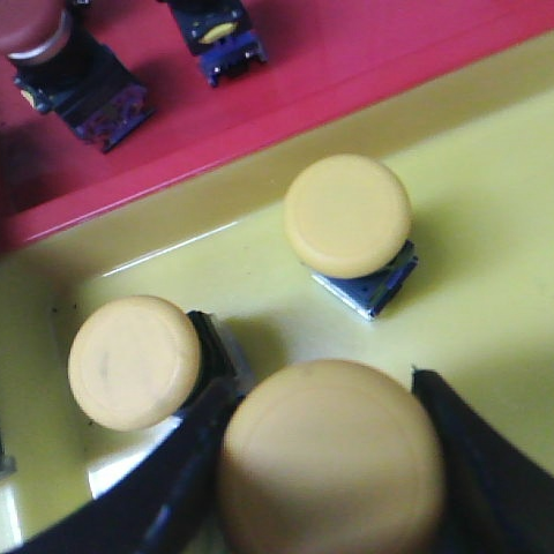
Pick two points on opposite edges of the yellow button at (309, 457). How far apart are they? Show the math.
Real size ≈ 3.4 cm
Edges: (221, 457), (441, 457)
Size in pixels = 441 - 221 = 220 px
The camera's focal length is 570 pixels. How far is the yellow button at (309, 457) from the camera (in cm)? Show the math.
Depth = focal length × real size / size in pixels = 570 × 3.4 / 220 = 8.8 cm
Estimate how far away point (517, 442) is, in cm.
21.6
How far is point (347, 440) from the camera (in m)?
0.09
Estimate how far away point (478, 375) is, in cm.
22.4
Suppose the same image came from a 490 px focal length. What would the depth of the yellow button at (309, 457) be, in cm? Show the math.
Depth = focal length × real size / size in pixels = 490 × 3.4 / 220 = 7.6 cm
